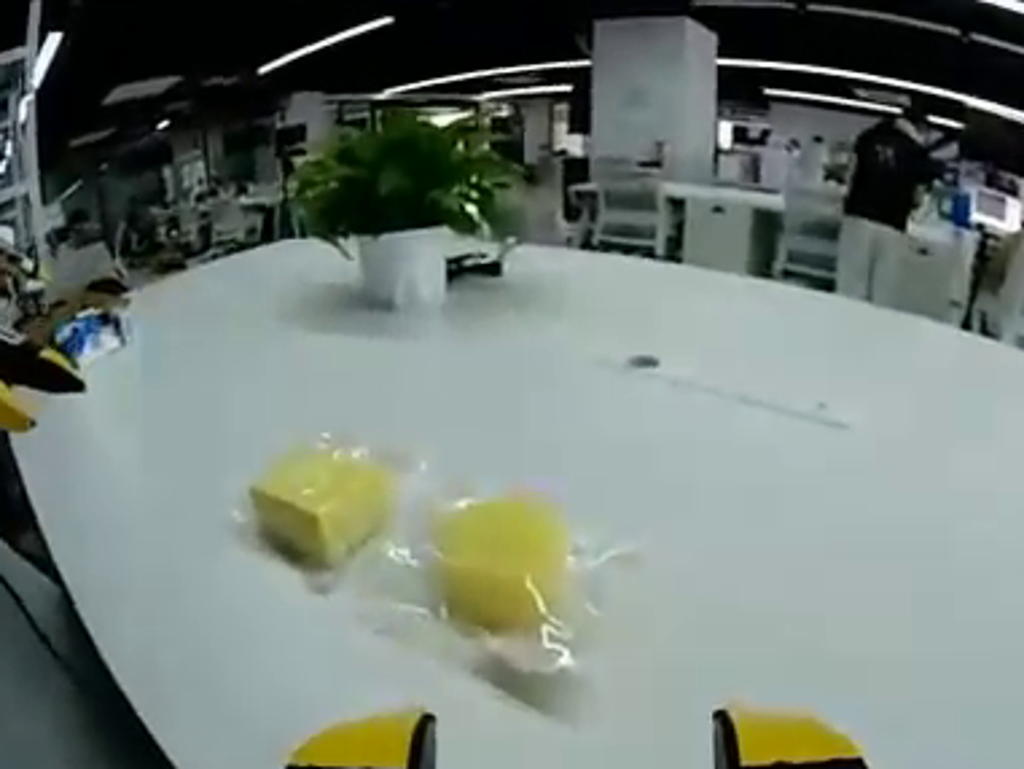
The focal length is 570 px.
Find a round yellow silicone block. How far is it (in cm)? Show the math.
Location: (503, 549)
Edge pixels: (439, 564), (568, 564)
Size in pixels = 568 - 439 = 129 px
Physical size ≈ 7.2 cm
Distance from the camera = focal length * physical size / size in pixels = 570 * 7.2 / 129 = 31.8 cm
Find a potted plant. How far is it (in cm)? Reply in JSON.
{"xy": [409, 181], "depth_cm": 73.3}
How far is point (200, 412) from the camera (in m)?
0.558
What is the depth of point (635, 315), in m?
0.811
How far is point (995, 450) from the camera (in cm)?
49.1
